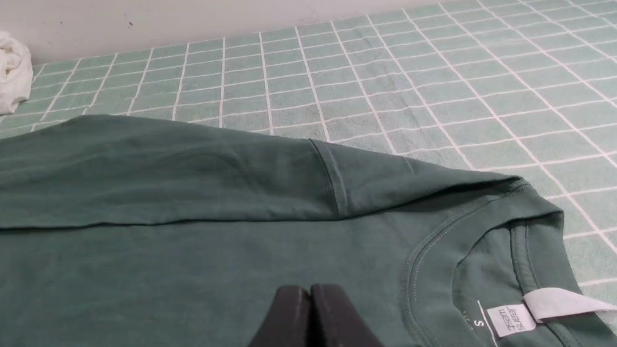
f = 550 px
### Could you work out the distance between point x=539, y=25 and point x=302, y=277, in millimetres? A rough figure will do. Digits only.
472

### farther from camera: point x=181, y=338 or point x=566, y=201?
point x=566, y=201

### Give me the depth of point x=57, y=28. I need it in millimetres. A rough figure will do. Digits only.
717

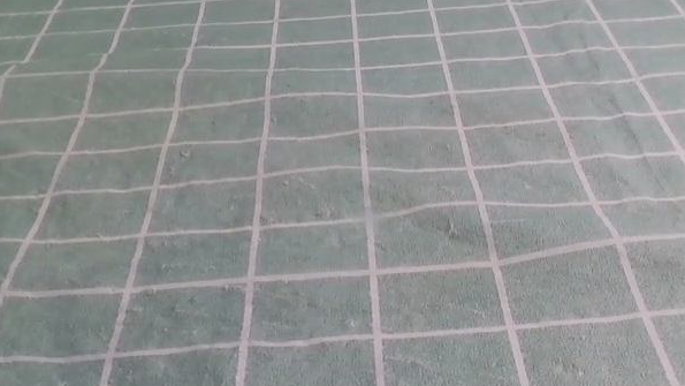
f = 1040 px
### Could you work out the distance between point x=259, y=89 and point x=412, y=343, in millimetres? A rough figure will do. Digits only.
233

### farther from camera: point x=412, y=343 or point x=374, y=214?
point x=374, y=214

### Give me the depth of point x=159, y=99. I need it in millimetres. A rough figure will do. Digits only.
558

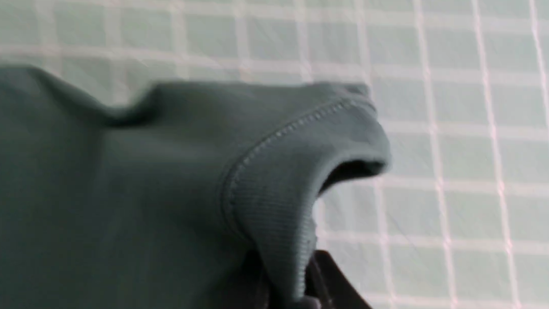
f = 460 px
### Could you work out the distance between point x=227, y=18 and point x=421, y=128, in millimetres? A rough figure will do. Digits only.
162

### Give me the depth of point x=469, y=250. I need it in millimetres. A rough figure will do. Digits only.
330

